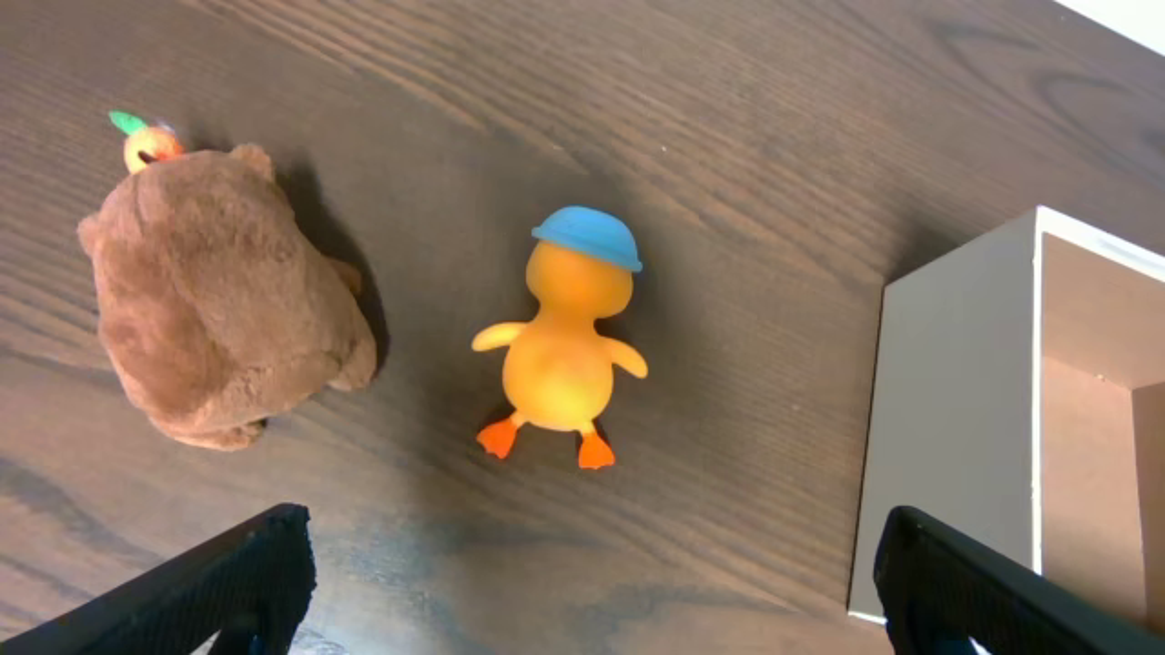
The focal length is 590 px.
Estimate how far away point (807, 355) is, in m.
0.329
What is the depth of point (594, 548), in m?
0.271
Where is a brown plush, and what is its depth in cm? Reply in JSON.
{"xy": [217, 299], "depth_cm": 19.2}
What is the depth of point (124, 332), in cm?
18.5
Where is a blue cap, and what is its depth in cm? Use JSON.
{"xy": [588, 233], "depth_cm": 26.4}
